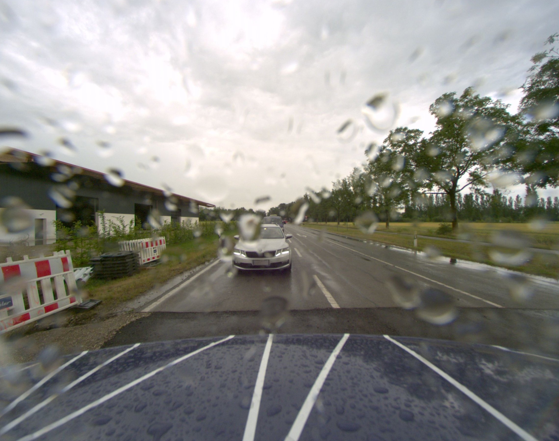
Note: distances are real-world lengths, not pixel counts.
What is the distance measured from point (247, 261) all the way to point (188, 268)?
2.95m

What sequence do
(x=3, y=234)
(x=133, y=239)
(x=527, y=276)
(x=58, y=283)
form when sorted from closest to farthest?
(x=58, y=283) → (x=527, y=276) → (x=133, y=239) → (x=3, y=234)

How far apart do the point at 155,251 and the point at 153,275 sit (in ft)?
7.47

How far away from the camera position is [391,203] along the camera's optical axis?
2901 cm

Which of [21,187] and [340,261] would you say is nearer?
[340,261]

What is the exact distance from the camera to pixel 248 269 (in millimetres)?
5951

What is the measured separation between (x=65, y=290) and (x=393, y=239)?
860 inches

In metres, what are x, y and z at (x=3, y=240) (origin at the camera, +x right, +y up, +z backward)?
(-24.27, -1.74, -18.69)

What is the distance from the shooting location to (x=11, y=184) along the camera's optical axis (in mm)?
19318

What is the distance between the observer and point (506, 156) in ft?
42.5

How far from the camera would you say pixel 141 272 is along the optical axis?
826 cm

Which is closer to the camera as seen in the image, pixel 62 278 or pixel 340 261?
pixel 62 278

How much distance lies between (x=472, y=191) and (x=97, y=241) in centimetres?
3082

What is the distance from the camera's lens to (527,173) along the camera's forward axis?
11.3m

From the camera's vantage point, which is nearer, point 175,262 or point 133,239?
point 175,262

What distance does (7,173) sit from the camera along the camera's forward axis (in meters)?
19.0

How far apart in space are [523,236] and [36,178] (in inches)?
2044

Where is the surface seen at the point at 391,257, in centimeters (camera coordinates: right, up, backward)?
(531, -176, -1079)

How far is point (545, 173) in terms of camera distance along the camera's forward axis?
10861 millimetres

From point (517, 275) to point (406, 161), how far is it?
47.0 ft

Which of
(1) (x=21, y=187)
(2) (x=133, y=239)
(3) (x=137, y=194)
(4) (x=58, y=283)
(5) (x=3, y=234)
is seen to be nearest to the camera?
(4) (x=58, y=283)

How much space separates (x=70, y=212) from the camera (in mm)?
48713

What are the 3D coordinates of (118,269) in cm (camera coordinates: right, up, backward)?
(-536, -164, -718)
